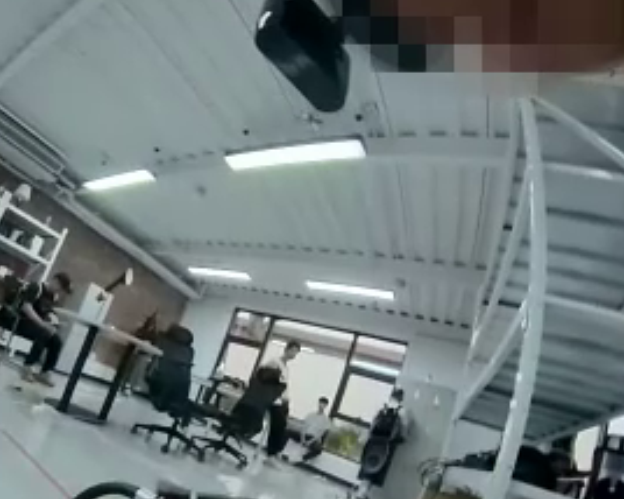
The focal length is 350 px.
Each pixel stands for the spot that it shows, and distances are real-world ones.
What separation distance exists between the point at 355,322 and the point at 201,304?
2.41 meters

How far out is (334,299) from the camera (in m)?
5.67

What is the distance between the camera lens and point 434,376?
205.20 inches

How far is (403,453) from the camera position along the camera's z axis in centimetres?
463.1

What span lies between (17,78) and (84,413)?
343.7 cm

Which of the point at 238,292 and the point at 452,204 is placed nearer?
the point at 452,204

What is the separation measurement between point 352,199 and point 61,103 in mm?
3178

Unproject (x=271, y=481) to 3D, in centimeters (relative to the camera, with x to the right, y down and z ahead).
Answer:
(-21.6, 207.0, 281.0)

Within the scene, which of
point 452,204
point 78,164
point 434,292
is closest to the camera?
point 452,204

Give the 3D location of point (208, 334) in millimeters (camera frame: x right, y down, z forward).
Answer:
(-1493, 1258, 5047)

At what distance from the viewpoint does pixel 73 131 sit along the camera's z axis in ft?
11.33

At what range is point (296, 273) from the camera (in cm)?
519.3

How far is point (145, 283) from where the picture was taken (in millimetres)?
5521

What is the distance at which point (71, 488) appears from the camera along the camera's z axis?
84.3 cm

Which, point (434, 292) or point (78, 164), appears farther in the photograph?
point (434, 292)

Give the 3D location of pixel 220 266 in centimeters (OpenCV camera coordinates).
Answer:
(-134.7, 23.9, 525.7)

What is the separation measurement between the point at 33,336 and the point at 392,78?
3.68 meters

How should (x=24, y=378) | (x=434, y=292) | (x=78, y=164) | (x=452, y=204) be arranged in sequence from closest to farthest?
1. (x=24, y=378)
2. (x=452, y=204)
3. (x=78, y=164)
4. (x=434, y=292)

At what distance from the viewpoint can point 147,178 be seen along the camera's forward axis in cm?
353.8

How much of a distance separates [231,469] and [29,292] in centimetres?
265.0

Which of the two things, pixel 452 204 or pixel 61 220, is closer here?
pixel 452 204

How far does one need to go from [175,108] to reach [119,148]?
3.657 ft

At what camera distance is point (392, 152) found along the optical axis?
2.93 m
